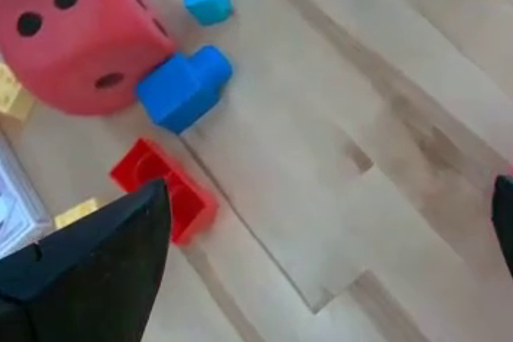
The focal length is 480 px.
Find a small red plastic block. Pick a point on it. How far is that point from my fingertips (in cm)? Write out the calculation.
Where the fingertips would meet: pixel (345, 206), depth ≈ 10.9 cm
Small red plastic block: pixel (146, 165), depth ≈ 29.4 cm
Forward = object depth − fingertip depth = 29.4 − 10.9 = 18.5 cm
Right of the fingertips ≈ -10.4 cm
Down from the fingertips ≈ 0.7 cm
Total distance = √(forward² + right² + down²) = √(18.5² + (-10.4)² + 0.7²) = 21.2 cm
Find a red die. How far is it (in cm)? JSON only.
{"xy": [82, 37], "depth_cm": 26.5}
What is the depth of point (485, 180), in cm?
28.0
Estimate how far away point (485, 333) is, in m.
0.262
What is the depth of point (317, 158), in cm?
30.4
